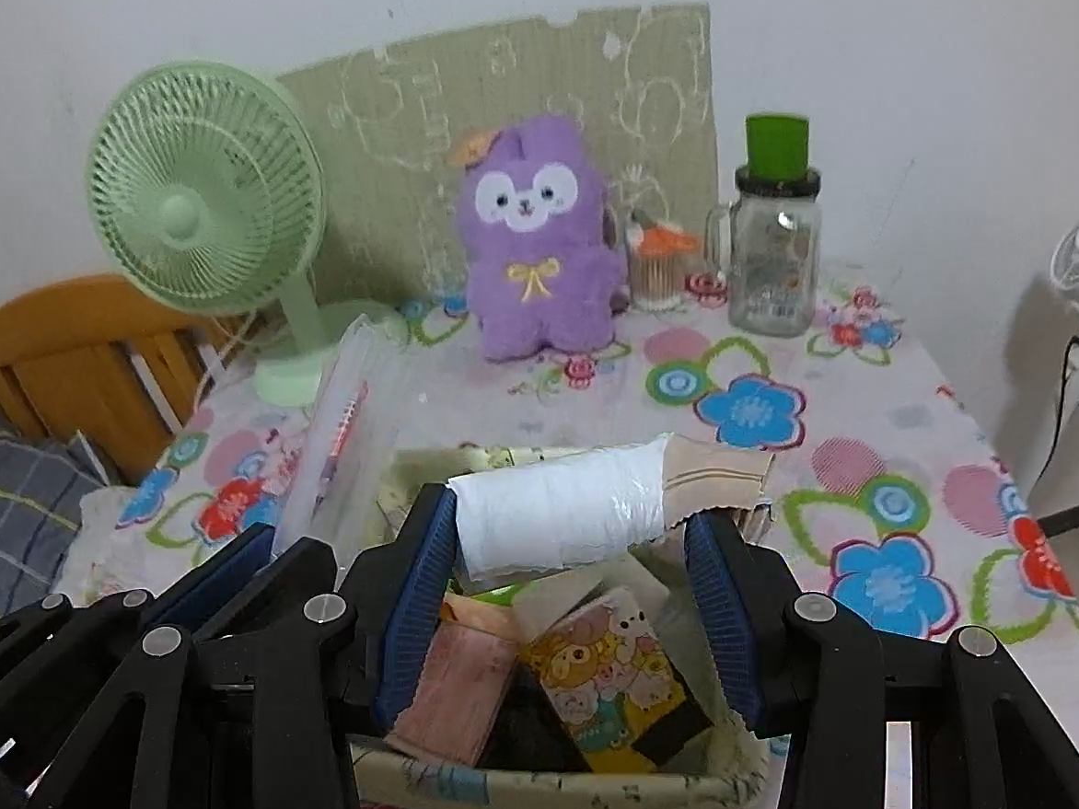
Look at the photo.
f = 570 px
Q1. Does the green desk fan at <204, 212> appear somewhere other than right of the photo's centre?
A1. Yes.

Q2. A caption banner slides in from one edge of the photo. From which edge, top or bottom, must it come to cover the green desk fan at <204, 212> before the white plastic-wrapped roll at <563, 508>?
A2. Top.

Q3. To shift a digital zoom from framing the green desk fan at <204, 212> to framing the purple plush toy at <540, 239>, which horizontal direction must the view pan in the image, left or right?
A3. Right.

